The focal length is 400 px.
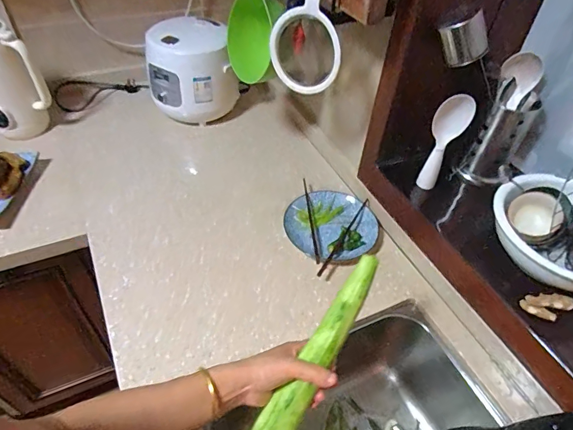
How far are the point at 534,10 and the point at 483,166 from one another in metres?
0.280

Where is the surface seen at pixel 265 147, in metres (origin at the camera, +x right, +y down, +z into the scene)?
(-0.054, -0.171, 1.039)

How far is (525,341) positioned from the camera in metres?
0.688

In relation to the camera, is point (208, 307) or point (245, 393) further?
point (208, 307)

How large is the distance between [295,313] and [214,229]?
24.8 cm

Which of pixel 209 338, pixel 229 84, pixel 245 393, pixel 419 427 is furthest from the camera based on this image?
pixel 229 84

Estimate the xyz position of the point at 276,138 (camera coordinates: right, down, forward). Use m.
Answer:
(-0.027, -0.199, 1.062)

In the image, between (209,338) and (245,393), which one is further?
(209,338)

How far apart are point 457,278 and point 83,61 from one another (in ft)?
3.681

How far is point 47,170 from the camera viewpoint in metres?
0.929

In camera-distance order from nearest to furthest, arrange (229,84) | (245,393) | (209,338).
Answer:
(245,393) < (209,338) < (229,84)

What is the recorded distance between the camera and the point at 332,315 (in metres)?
0.498

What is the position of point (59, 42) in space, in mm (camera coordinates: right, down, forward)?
(-583, -442, 1066)

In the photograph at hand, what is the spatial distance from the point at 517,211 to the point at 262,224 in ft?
1.549

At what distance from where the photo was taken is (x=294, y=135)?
106.6cm

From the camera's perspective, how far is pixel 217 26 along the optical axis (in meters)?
1.029

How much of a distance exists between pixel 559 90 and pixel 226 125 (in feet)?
2.491

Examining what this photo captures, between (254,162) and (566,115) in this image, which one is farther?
(254,162)

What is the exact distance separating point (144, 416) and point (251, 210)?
0.508 metres

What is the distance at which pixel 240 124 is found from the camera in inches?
43.79

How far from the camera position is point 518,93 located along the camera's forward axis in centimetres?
75.2

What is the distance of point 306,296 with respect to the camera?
0.745m

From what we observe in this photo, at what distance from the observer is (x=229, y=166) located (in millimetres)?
978
